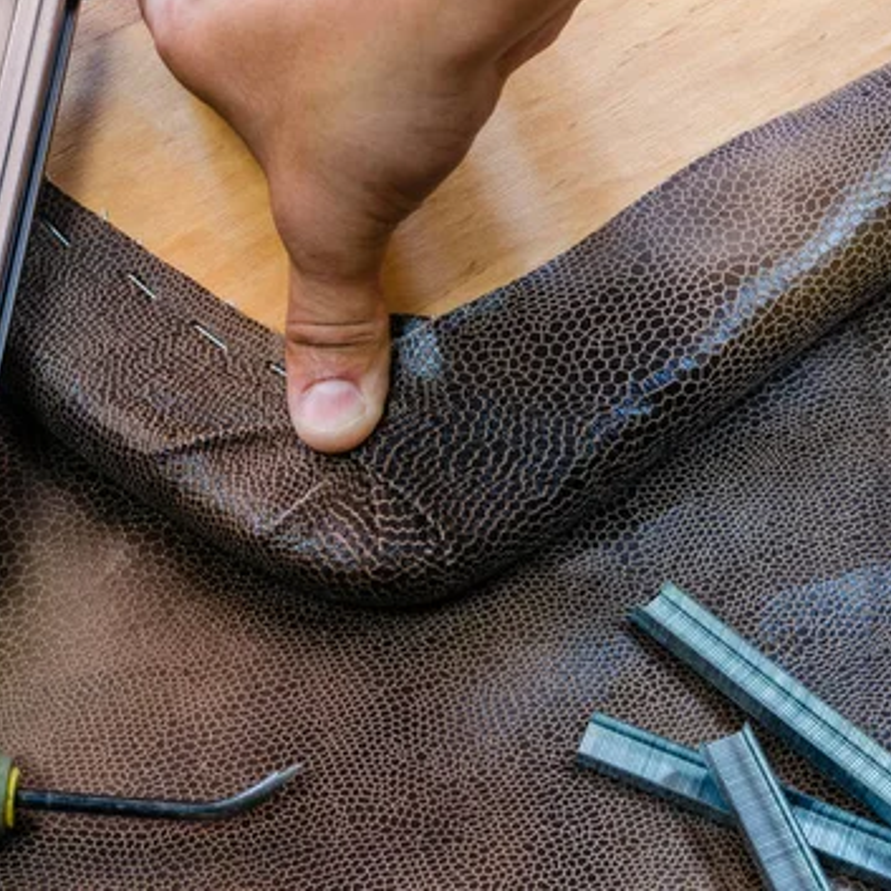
Question: What's the span of the curved metal hook along its longest direction?
Answer: About 7.8 centimetres.

Question: How wide must the gripper open to fit around the curved metal hook?
Answer: About 0.4 centimetres.

